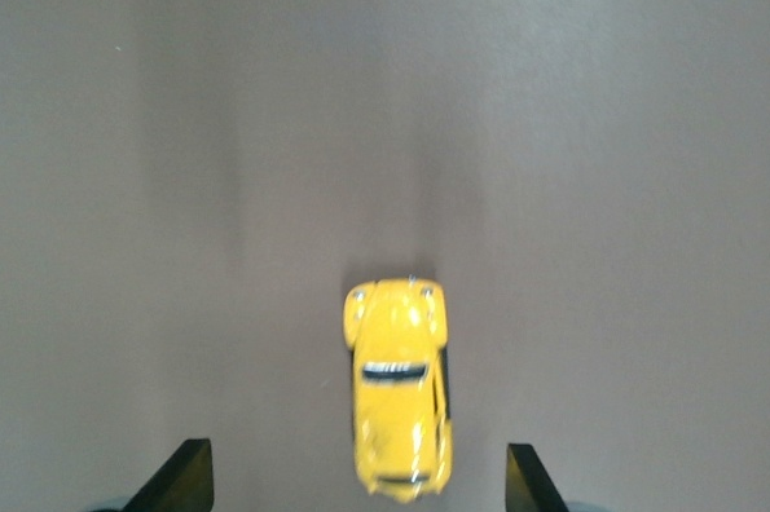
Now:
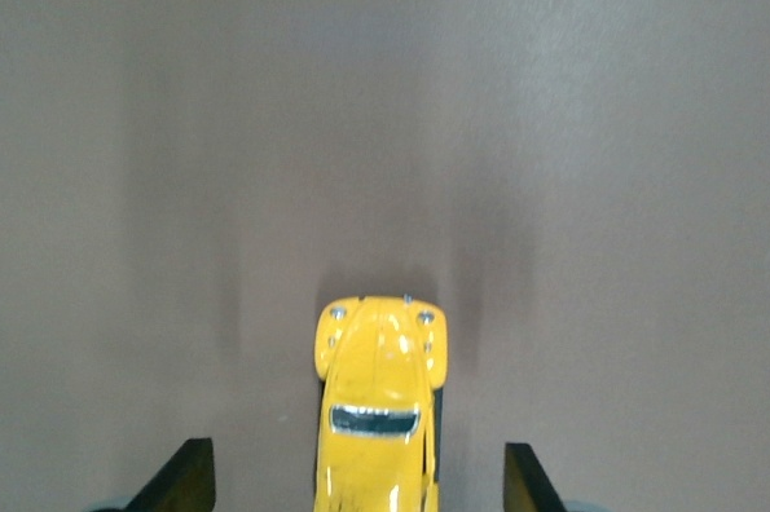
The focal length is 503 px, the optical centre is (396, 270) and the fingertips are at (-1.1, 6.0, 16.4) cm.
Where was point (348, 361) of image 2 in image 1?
[370, 331]
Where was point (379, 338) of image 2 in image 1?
[392, 311]
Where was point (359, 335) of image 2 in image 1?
[376, 310]
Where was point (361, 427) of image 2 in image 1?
[385, 378]
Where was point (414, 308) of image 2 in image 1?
[418, 285]
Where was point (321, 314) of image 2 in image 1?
[346, 298]
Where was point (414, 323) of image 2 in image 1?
[418, 297]
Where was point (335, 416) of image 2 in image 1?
[365, 373]
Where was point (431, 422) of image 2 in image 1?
[439, 371]
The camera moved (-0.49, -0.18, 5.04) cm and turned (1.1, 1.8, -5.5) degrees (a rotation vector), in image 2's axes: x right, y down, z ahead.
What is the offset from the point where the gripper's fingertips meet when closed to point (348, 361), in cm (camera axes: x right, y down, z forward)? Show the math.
Match in image 1: (370, 331)
Lens distortion: small
Without the rotation = (370, 331) rotated by (-1.1, -1.8, 5.5) degrees = (348, 337)
Parallax in y = 337 - 361 = -24 px
Pixels from centre = 337 - 270 = 67 px
Depth = (focal length * move down - pixels from centre * move ahead) / parallax = (503 * (-0.18) - 67 * 5.04) / (-24) = (-90.54 - 337.68) / (-24) = -428.22 / (-24) = 17.8 cm
Right of the camera = (x - centre x) * depth / focal length = (348 - 396) * 17.8 / 503 = -1.7 cm
Down from the camera = (y - centre y) * depth / focal length = (361 - 270) * 17.8 / 503 = 3.2 cm
Offset = (right, down, depth) - fingertips = (-1.7, 3.2, 17.8) - (-1.1, 6.0, 16.4) = (-0.6, -2.8, 1.4) cm
Between the fingers? no
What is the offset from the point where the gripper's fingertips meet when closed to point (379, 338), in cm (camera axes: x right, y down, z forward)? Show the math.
Match in image 1: (392, 311)
Lens distortion: small
Without the rotation = (392, 311) rotated by (-1.1, -1.8, 5.5) degrees = (372, 319)
Parallax in y = 319 - 338 = -19 px
Pixels from centre = 319 - 270 = 49 px
Depth = (focal length * move down - pixels from centre * move ahead) / parallax = (503 * (-0.18) - 49 * 5.04) / (-19) = (-90.54 - 246.96) / (-19) = -337.5 / (-19) = 17.8 cm
Right of the camera = (x - centre x) * depth / focal length = (379 - 396) * 17.8 / 503 = -0.6 cm
Down from the camera = (y - centre y) * depth / focal length = (338 - 270) * 17.8 / 503 = 2.4 cm
Offset = (right, down, depth) - fingertips = (-0.6, 2.4, 17.8) - (-1.1, 6.0, 16.4) = (0.5, -3.6, 1.4) cm
Between the fingers? no
